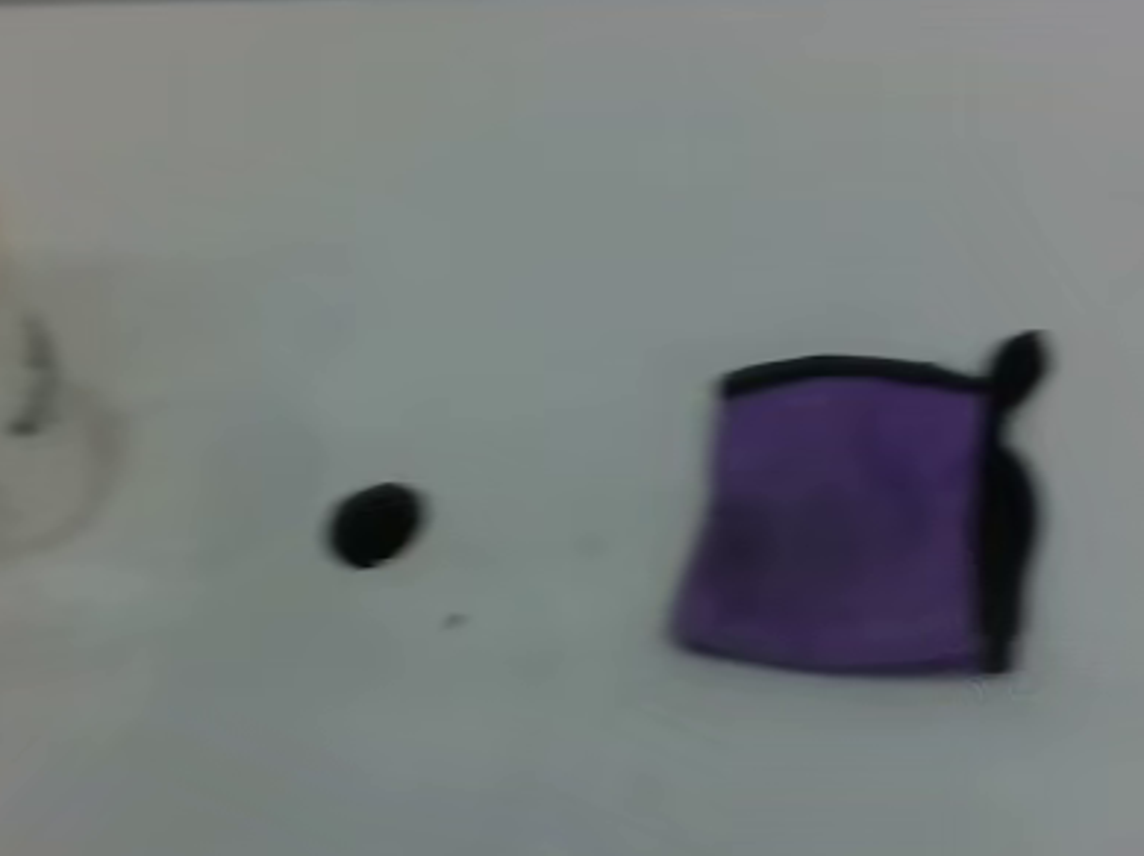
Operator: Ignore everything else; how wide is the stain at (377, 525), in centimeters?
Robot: 2.8
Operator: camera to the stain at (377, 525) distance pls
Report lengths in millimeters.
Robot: 456
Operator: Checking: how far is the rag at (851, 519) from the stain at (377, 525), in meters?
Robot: 0.120
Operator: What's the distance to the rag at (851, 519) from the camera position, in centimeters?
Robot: 41.9
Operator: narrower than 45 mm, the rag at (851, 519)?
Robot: No
